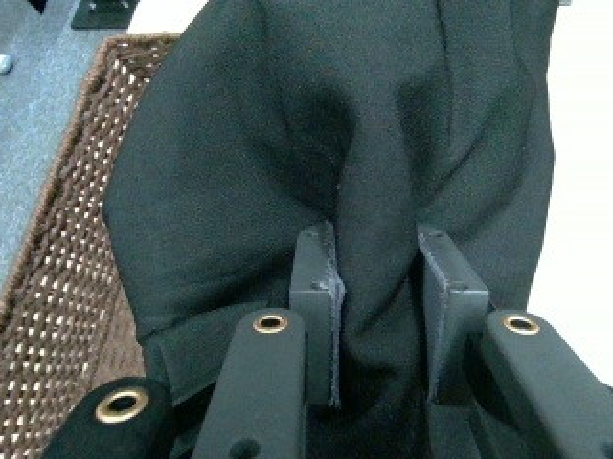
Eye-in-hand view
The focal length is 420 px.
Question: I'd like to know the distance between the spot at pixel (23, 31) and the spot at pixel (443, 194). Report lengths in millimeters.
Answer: ~2015 millimeters.

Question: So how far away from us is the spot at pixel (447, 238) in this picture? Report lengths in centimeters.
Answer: ~9.3 centimeters.

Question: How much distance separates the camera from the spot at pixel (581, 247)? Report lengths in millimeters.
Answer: ~340 millimeters.

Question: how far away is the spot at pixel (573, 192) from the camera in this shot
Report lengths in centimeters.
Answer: ~35.7 centimeters.

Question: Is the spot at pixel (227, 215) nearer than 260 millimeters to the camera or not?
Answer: Yes.

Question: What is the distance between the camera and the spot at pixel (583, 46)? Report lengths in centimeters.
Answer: ~39.9 centimeters.

